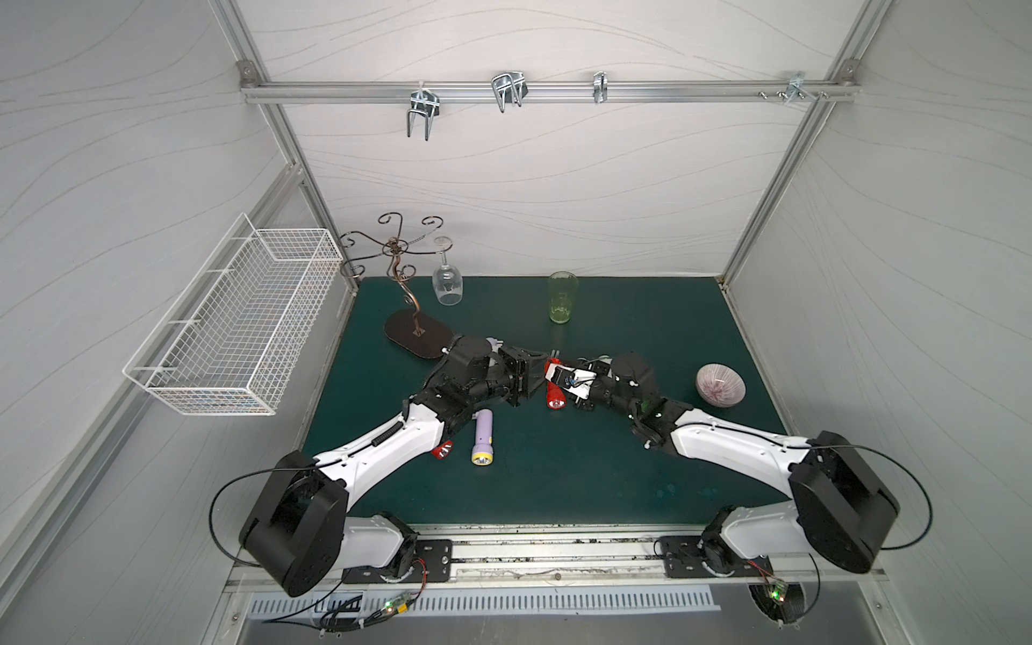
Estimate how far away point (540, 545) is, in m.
0.777
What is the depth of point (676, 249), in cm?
119.6
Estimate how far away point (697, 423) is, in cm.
59.3
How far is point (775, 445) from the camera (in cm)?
49.8
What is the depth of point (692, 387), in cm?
95.9
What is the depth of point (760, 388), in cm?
101.1
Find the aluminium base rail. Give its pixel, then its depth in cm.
(491, 558), 76.2 cm
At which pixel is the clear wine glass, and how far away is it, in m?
(449, 282), 0.914 m
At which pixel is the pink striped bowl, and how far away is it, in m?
(721, 385), 0.984 m
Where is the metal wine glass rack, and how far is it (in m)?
(422, 334), 1.086 m
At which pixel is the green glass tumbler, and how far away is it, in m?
(564, 285), 1.069 m
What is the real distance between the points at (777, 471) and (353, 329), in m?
1.031
